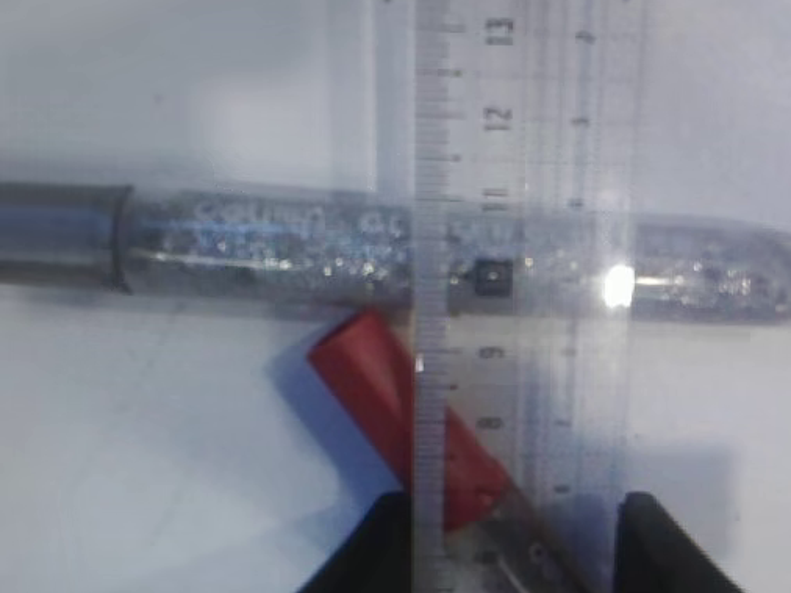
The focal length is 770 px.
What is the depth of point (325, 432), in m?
0.118
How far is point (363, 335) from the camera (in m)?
0.113
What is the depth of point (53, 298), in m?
0.108
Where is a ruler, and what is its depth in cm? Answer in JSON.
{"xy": [526, 82], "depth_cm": 10.9}
